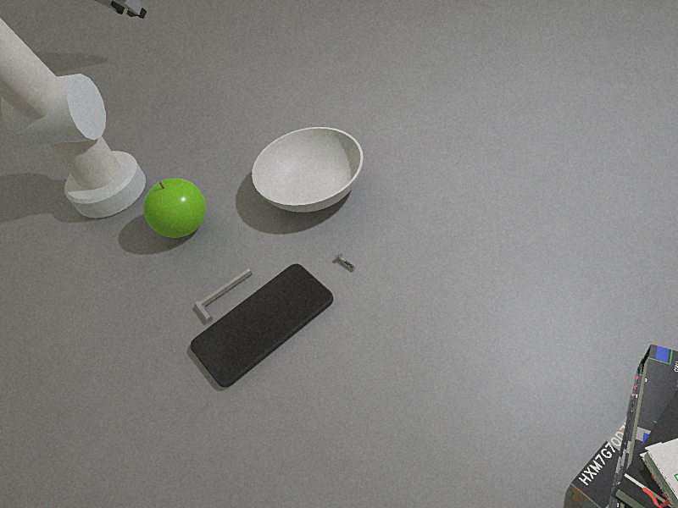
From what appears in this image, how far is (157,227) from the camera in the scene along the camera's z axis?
639 millimetres

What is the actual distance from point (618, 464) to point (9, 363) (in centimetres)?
59.9

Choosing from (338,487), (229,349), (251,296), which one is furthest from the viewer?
(251,296)

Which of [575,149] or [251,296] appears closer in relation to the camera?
[251,296]

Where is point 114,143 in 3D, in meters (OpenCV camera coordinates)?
(-0.335, -0.165, 0.824)

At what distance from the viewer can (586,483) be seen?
408 mm

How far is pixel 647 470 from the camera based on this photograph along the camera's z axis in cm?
34.8

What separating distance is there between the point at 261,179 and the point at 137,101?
0.345 meters

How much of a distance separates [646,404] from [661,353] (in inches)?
1.77

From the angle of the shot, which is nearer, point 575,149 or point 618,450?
point 618,450

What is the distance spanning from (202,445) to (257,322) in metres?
0.130

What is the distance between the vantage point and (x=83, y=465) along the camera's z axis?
512 millimetres

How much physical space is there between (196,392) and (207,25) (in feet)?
2.390

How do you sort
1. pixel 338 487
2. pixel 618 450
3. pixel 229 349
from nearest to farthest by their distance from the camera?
pixel 618 450
pixel 338 487
pixel 229 349

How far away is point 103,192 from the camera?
2.297 ft

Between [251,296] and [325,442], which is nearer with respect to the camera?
[325,442]

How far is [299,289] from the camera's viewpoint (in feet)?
1.923

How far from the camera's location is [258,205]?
68.9cm

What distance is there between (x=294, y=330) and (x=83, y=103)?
0.362m

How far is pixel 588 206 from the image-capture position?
1.969 ft

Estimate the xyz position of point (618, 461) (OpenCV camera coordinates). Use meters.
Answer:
(0.209, 0.156, 0.413)

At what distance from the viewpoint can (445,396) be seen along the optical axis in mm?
494

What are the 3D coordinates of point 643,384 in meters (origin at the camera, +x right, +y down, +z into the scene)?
(0.230, 0.099, 0.415)
